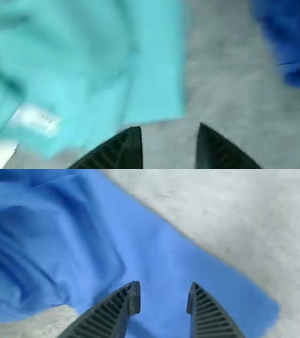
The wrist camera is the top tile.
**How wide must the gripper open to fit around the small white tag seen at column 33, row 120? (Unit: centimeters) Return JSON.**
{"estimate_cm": 1.6}

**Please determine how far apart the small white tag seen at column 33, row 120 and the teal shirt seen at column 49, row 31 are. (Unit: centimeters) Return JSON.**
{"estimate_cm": 7.7}

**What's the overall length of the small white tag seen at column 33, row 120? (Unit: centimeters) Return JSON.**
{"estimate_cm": 3.3}

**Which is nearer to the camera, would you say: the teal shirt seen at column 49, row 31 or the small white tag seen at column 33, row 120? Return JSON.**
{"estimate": "teal shirt"}

